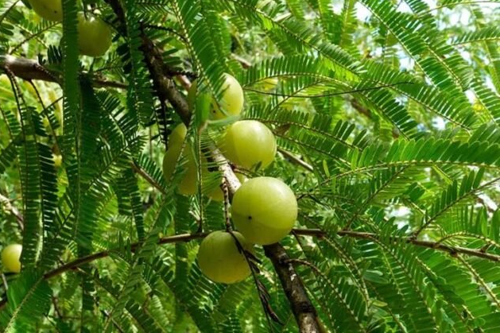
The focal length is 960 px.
From the camera, how far is the ripe yellow-green fruit at pixel <264, 210>?
=> Approx. 0.433 metres.
What's the grasp width for the ripe yellow-green fruit at pixel <264, 210>?
=> Approx. 0.031 metres.
